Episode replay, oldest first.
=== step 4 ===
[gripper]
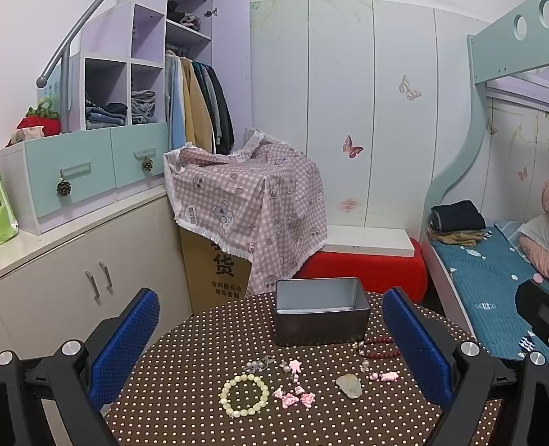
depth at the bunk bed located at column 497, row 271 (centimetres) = 102
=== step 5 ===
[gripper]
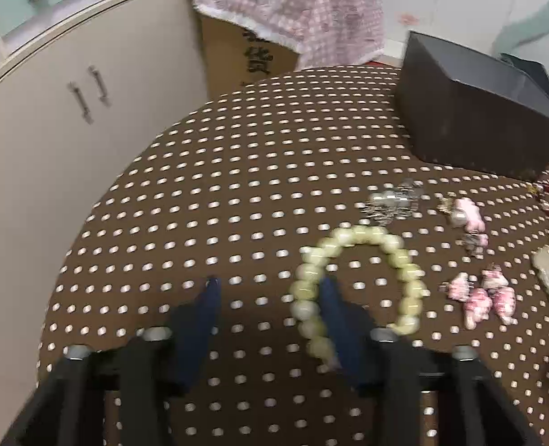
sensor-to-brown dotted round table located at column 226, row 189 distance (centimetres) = 16
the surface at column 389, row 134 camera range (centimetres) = 20
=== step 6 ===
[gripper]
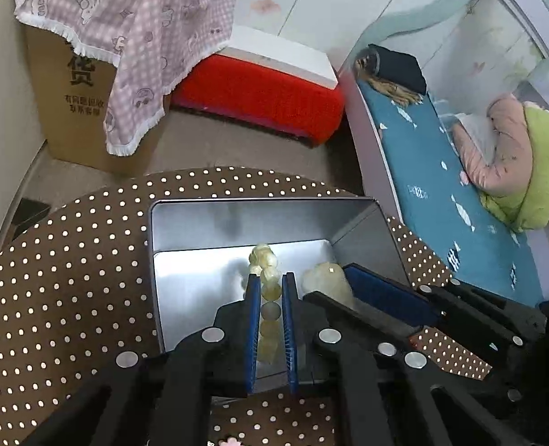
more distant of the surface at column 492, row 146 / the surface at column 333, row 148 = surface at column 333, row 148
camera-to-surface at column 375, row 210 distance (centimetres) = 18
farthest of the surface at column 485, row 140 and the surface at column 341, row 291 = surface at column 485, row 140
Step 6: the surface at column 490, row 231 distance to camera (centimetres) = 98
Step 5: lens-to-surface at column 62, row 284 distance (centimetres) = 13
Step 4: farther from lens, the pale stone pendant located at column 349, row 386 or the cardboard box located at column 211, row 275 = cardboard box
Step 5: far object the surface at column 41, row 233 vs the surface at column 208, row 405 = surface at column 41, row 233
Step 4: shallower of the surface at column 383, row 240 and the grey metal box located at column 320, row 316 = grey metal box located at column 320, row 316
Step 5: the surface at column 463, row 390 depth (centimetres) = 5
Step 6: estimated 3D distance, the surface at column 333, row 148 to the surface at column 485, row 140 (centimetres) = 85
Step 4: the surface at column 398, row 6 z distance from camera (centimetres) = 120
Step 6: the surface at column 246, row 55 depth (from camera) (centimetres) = 99
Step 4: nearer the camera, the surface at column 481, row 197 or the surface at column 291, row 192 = surface at column 291, row 192
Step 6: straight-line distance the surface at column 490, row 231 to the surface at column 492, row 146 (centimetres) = 43
